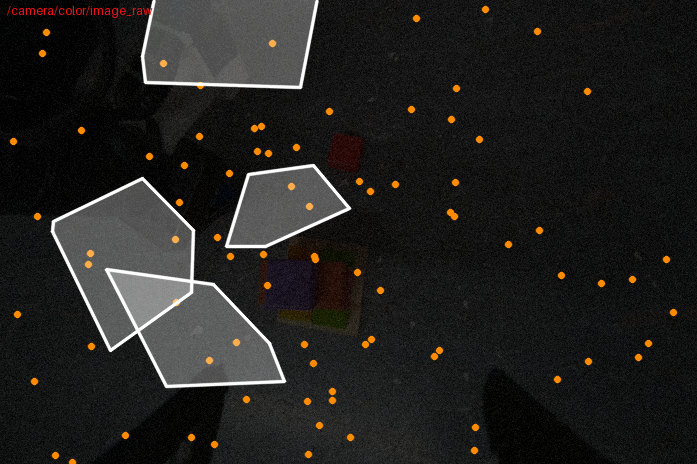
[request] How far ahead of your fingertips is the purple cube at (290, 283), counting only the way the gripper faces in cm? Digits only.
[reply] 7.6
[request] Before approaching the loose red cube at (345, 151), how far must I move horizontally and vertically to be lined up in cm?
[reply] left 0.5, then up 3.1
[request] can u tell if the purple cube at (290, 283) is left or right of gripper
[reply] left
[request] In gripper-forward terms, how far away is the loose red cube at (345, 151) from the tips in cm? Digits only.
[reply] 20.3
